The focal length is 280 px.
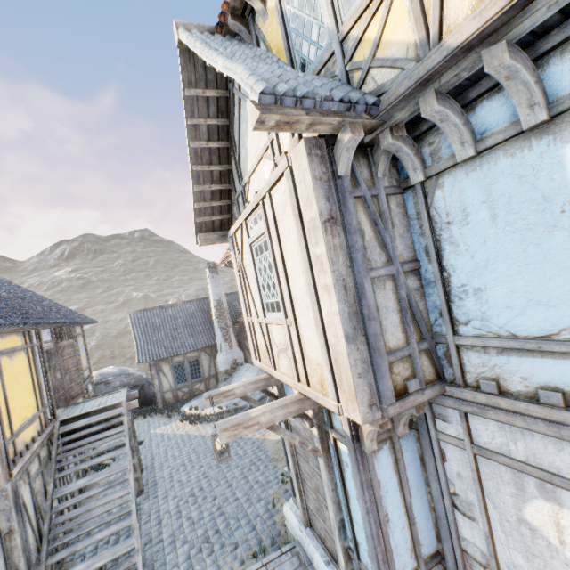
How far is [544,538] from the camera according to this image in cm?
266

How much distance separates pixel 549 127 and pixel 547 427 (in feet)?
8.02

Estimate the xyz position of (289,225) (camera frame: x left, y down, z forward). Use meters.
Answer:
(-0.05, -0.75, 3.61)

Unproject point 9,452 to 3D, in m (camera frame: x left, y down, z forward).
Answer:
(5.43, 3.31, 5.62)

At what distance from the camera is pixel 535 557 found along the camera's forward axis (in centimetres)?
276

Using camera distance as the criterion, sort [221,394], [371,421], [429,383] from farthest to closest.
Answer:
[221,394], [429,383], [371,421]

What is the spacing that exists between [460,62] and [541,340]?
2.33 m

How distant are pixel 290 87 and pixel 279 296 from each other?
2573 mm

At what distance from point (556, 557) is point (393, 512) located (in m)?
1.53

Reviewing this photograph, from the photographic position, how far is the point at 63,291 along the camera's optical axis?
238 feet

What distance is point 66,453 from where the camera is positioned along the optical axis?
25.1 feet

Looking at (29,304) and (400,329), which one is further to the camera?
(29,304)

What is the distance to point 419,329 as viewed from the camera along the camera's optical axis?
323 cm

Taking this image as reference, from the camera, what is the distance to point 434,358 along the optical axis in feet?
10.6

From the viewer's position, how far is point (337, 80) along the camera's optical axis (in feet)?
10.1

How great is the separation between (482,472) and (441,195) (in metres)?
3.00

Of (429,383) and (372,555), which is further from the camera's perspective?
(372,555)

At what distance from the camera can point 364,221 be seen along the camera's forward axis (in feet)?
10.1

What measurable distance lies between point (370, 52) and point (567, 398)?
351 centimetres

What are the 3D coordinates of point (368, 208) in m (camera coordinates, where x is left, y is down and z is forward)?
(-0.91, -0.83, 3.11)

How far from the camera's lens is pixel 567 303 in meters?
2.24

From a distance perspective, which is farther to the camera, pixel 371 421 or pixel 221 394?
pixel 221 394

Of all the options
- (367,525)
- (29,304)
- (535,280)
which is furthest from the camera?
(29,304)
